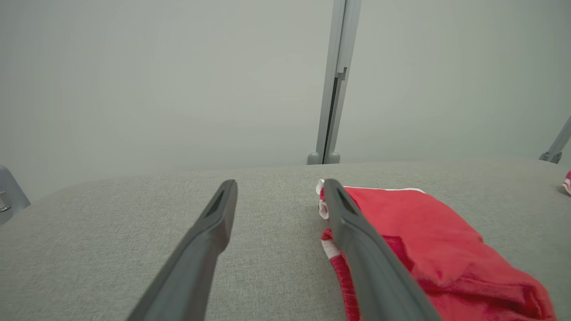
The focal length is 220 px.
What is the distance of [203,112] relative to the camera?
0.632 meters

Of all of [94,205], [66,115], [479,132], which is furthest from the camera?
[479,132]

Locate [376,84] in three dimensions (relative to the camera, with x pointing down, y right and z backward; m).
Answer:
(-0.256, 0.274, -0.658)

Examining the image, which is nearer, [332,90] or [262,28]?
[262,28]

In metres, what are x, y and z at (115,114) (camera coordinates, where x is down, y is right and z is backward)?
(-0.152, -0.477, -0.601)

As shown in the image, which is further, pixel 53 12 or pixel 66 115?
pixel 66 115

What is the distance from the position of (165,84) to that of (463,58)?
876 millimetres

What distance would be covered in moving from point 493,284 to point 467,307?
0.85 inches

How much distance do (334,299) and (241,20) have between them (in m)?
0.613

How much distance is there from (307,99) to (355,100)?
15.0 centimetres

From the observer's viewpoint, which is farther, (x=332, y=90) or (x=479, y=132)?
(x=479, y=132)

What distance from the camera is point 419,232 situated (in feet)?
0.624

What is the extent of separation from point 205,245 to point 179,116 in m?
0.651

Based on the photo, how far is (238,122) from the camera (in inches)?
26.05

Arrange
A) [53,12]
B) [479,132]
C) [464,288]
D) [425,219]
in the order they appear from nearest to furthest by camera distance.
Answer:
1. [464,288]
2. [425,219]
3. [53,12]
4. [479,132]

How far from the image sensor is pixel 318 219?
0.859ft

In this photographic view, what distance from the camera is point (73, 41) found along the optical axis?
50.2 centimetres

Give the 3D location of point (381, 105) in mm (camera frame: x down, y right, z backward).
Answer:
(-202, 306, -694)

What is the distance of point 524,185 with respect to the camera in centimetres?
35.6

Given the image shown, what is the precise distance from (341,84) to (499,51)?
516mm

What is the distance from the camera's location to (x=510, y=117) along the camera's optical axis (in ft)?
2.555

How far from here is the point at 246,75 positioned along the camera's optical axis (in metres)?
0.600

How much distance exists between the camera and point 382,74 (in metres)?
0.644
